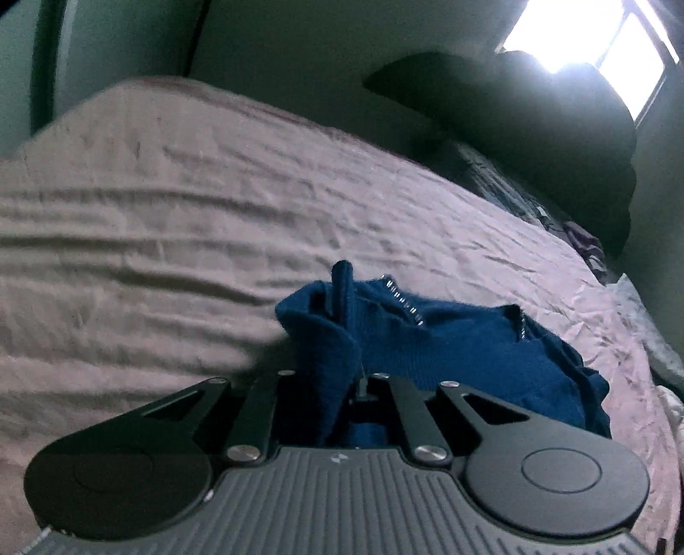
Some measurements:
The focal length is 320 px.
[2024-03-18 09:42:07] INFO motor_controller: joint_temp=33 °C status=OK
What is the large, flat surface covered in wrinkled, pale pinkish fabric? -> A bed
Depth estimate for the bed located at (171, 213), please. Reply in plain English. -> It's about 8.7 in away.
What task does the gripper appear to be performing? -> Handling or folding a garment
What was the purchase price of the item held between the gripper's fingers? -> The photo cannot show its price.
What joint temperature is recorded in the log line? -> The recorded joint temperature is 33 °C.
